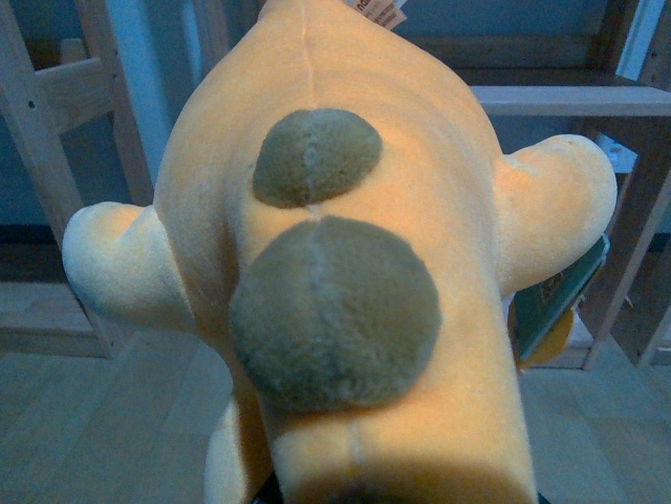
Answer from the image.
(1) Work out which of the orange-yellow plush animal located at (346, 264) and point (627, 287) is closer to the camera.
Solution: Closer: the orange-yellow plush animal located at (346, 264)
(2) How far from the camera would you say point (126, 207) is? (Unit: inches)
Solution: Point (126, 207) sits about 5.4 in away.
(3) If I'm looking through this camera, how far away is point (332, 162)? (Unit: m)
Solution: About 0.063 m from the camera.
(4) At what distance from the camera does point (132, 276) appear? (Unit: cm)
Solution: About 11.7 cm.
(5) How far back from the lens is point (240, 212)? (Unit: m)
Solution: The camera is 0.073 m from point (240, 212).
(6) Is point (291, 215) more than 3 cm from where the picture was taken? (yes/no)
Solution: yes
